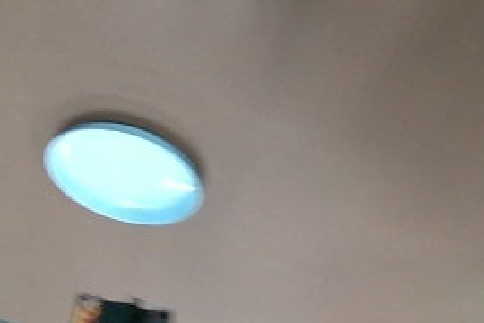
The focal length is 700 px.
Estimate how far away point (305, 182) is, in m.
0.847
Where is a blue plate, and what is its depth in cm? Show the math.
Location: (121, 173)
Endpoints: (47, 146), (202, 198)
Size in the image = sqrt((202 - 47)**2 + (198 - 146)**2) = 163 px
Real size ~ 19.7 cm
Distance from the camera = focal length * real size / size in the image = 700 * 19.7 / 163 = 84.6 cm
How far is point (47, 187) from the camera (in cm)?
92.4
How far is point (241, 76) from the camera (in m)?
0.715
